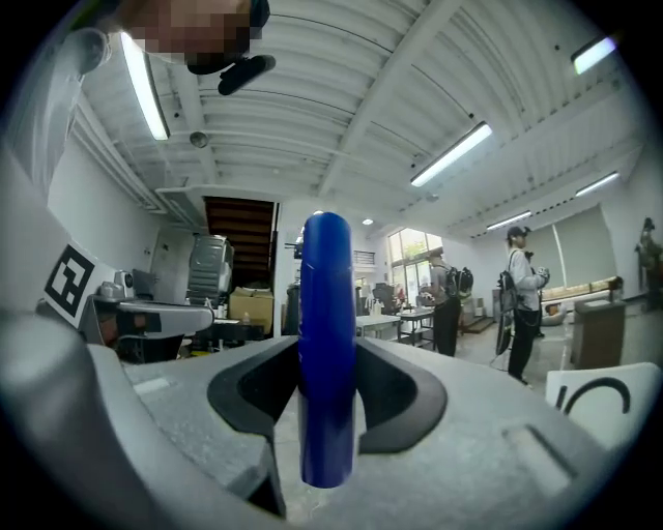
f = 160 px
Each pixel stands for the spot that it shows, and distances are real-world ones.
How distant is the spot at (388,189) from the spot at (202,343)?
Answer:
Around 3.68 m.
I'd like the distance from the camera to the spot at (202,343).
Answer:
The depth is 1.57 m.
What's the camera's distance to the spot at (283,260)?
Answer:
I'd say 2.31 m.
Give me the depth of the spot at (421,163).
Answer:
1.82 m or so.
